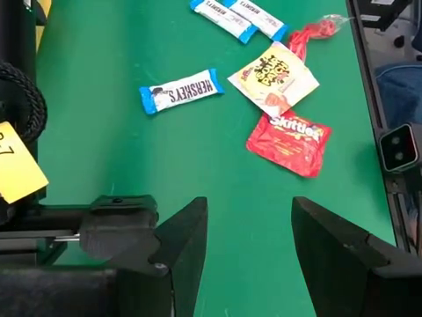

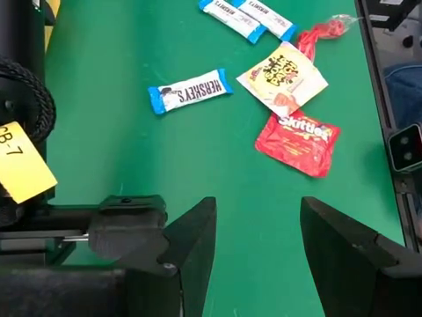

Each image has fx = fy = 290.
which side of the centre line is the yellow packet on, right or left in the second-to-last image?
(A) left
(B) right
B

